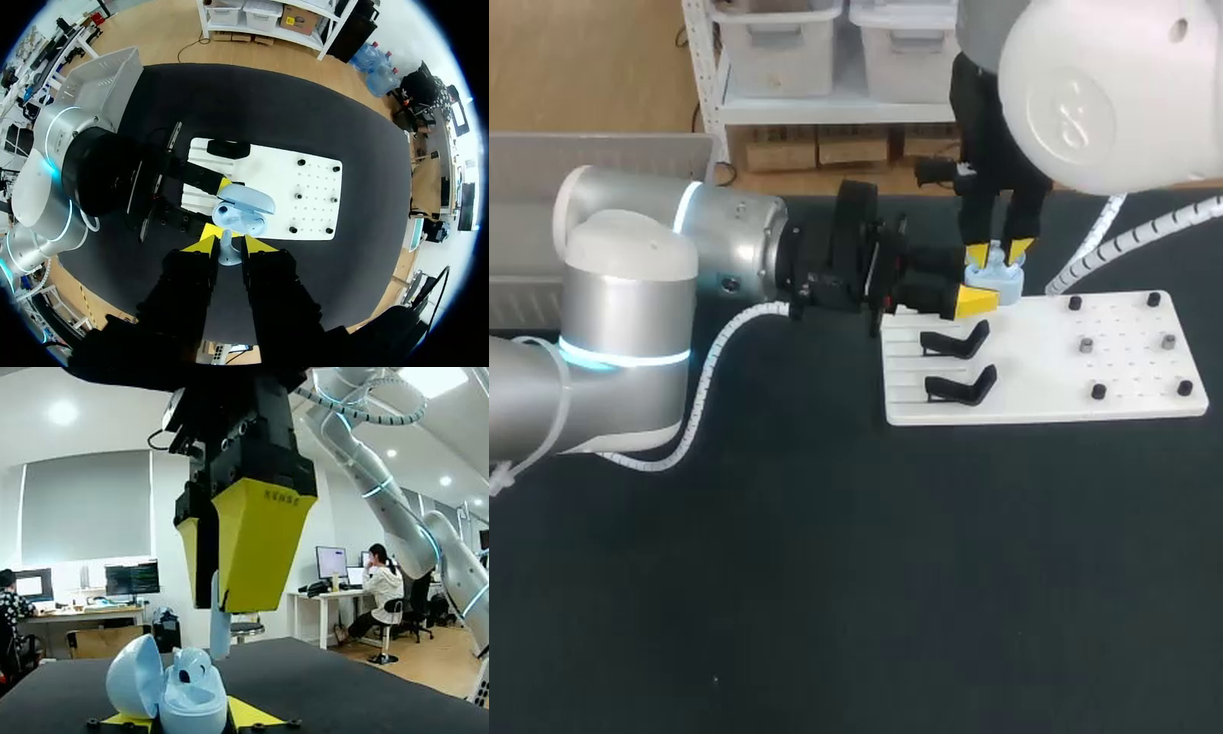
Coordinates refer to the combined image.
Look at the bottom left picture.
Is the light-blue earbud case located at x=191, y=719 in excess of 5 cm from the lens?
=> yes
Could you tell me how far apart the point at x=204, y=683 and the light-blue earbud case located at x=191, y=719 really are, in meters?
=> My estimate is 0.016 m.
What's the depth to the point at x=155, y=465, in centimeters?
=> About 289.3 cm.
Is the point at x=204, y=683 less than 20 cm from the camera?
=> yes
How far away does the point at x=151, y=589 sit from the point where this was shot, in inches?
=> Looks like 98.5 in.
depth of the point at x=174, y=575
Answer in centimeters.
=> Its depth is about 277.7 cm.
